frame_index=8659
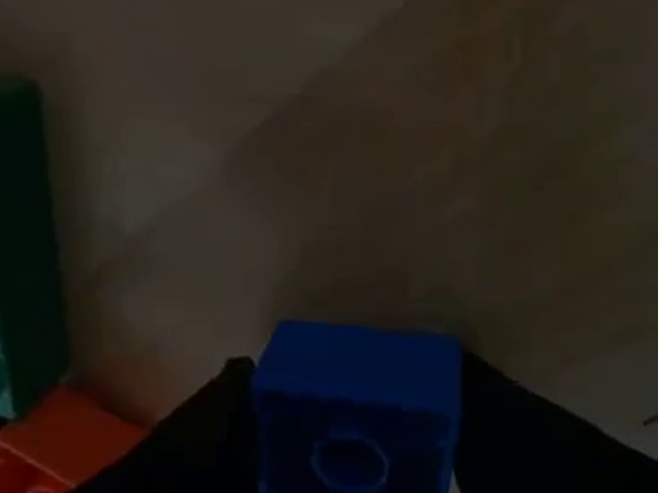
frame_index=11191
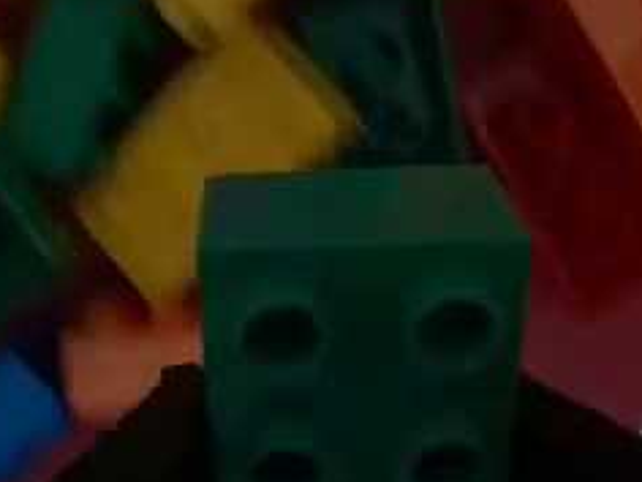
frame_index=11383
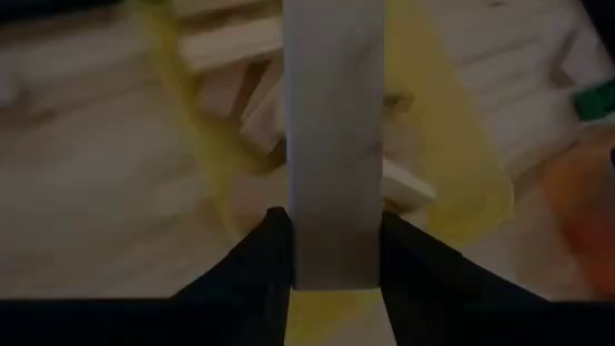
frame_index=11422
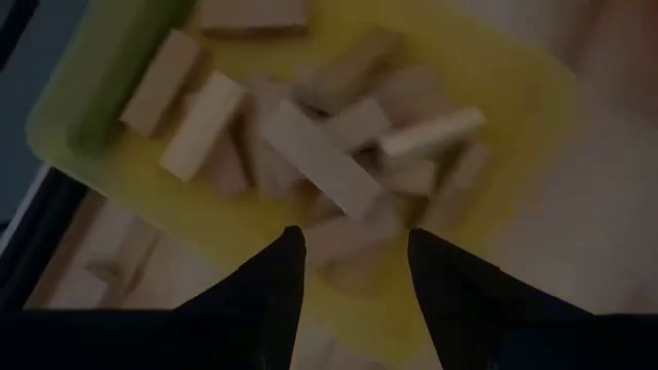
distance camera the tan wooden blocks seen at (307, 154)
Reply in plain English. Seen from the camera, the tan wooden blocks seen at (307, 154) lie at a depth of 0.185 meters.
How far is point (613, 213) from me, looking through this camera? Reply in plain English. From the viewpoint of this photo, point (613, 213) is 0.237 meters away.
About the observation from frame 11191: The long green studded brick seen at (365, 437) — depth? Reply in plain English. The distance from the camera to the long green studded brick seen at (365, 437) is 0.087 meters.
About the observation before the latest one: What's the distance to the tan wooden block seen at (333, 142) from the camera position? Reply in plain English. Seen from the camera, the tan wooden block seen at (333, 142) lies at a depth of 0.092 meters.
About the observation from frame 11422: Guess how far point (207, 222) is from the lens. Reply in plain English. From the lens, point (207, 222) is about 0.216 meters away.
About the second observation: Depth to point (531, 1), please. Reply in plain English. The image puts point (531, 1) at a depth of 0.203 meters.
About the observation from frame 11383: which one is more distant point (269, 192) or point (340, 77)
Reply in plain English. Between point (269, 192) and point (340, 77), the more distant from the lens is point (269, 192).
